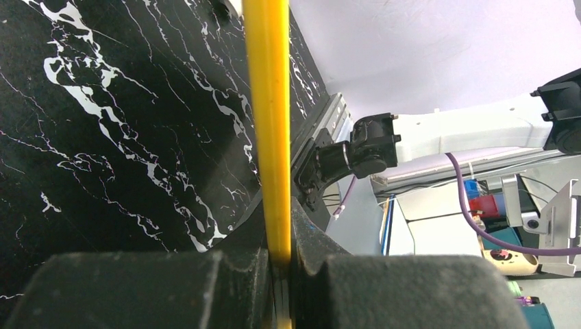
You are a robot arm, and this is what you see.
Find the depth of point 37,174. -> About 18.9 cm.
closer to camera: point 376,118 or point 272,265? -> Point 272,265 sits closer.
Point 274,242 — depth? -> Estimated at 8.1 cm.
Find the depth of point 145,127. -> I'd estimate 26.5 cm.
